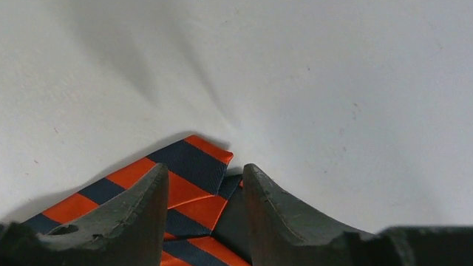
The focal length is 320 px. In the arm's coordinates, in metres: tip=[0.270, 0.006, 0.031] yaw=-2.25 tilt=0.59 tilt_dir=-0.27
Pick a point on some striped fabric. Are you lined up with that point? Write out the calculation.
Striped fabric: at (195, 257)
Going straight down, the gripper lands at: (216, 150)
Gap right in the image ≈ -0.013 m
Gap up in the image ≈ -0.072 m
Image right, in the arm's axes = (cos(yaw), sin(yaw)) = (cos(-2.25), sin(-2.25)) = (-0.628, -0.778)
Image up, in the arm's axes = (-sin(yaw), cos(yaw)) = (0.778, -0.628)
Move = gap right × image right + gap up × image up = -0.013 × (-0.628, -0.778) + (-0.072) × (0.778, -0.628) = (-0.048, 0.055) m
New position = tip + move = (0.270, 0.006) + (-0.048, 0.055) = (0.222, 0.061) m
Distance to move = √((-0.048)² + 0.055²) = 0.073 m
Lined up (within 0.02 m)? 0.073 ≥ 0.02, so no
